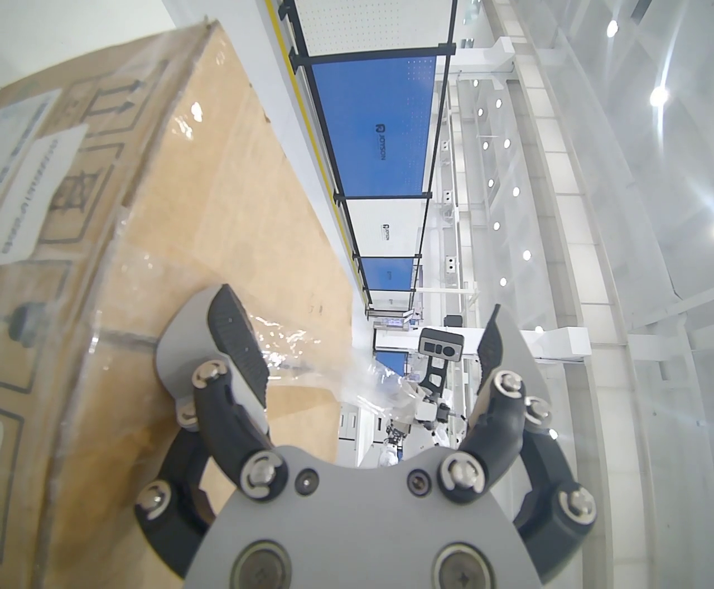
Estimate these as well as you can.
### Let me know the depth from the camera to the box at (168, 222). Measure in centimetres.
Approximately 7.3cm

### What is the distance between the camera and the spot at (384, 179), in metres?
Approximately 2.974m

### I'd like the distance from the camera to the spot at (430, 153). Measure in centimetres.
Approximately 263.2cm

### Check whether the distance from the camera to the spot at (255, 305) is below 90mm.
No

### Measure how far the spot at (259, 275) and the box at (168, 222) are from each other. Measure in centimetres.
Approximately 5.0cm

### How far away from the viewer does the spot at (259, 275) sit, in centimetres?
Approximately 12.1cm

